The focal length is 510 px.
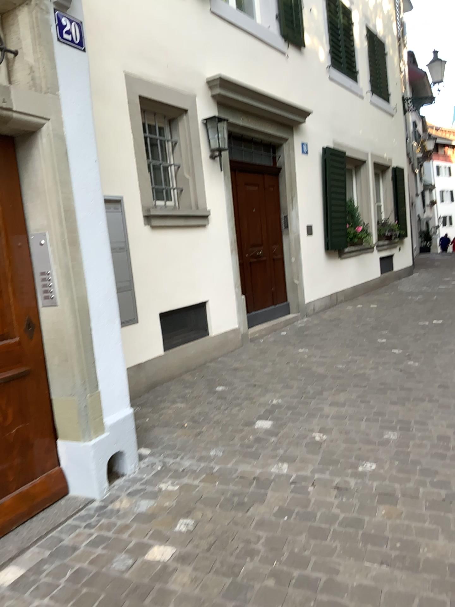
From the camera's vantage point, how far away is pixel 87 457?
8.37 ft

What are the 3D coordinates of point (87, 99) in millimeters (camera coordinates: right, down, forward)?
(-749, -1065, 2734)

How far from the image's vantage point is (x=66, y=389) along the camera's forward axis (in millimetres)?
2516

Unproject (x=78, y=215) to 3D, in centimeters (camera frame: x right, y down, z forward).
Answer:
(-76, -41, 259)

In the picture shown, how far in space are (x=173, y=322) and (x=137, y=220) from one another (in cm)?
107

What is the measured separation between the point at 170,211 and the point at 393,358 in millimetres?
2516

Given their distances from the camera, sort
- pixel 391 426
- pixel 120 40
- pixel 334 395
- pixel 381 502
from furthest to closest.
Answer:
1. pixel 120 40
2. pixel 334 395
3. pixel 391 426
4. pixel 381 502

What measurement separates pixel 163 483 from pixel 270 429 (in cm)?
90

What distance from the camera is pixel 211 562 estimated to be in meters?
2.00

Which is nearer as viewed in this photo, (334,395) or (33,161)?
(33,161)

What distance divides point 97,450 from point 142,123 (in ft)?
9.98

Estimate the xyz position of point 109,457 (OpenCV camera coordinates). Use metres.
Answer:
(-0.65, 0.89, 2.82)

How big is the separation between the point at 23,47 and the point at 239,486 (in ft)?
7.79

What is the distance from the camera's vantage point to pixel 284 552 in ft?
6.66

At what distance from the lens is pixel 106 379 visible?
2.71 m

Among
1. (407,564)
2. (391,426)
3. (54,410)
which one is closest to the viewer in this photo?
(407,564)

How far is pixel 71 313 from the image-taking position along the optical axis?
254 cm

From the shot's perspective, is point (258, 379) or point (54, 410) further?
point (258, 379)

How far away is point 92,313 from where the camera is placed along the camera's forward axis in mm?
2639

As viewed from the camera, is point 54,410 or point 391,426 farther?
point 391,426

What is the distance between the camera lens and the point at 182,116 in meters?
4.97

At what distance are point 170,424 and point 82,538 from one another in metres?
1.34

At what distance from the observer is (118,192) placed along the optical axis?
406 centimetres
